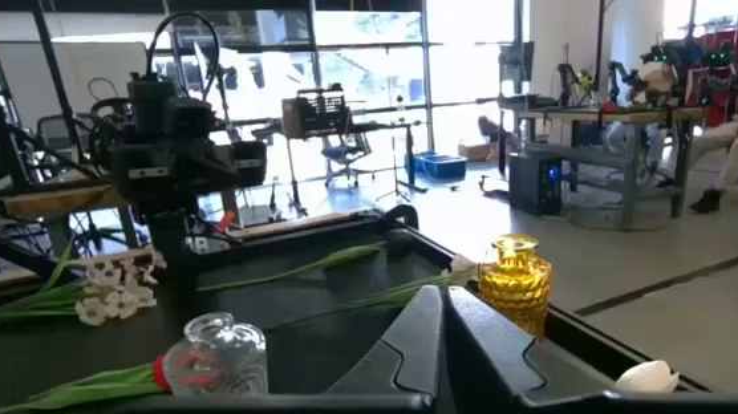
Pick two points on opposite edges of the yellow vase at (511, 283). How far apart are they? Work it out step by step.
True size ~ 6.6 cm
Opposite edges: (480, 278), (549, 289)
Apparent size = sqrt((549 - 480)**2 + (289 - 278)**2) = 70 px
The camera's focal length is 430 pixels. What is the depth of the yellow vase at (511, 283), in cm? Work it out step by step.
Distance from the camera = focal length * true size / apparent size = 430 * 6.6 / 70 = 40.5 cm
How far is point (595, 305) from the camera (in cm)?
219.3
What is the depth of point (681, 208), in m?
3.42
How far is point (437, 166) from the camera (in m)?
5.14
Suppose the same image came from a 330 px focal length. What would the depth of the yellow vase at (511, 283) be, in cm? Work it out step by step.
Distance from the camera = focal length * true size / apparent size = 330 * 6.6 / 70 = 31.1 cm
